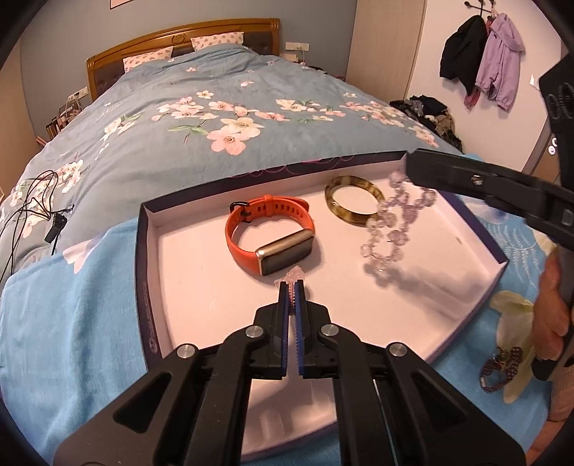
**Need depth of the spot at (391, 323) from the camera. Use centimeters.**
13.4 cm

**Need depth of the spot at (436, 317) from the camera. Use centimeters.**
13.6 cm

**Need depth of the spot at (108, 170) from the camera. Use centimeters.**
29.6 cm

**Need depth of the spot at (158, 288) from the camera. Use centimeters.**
13.3 cm

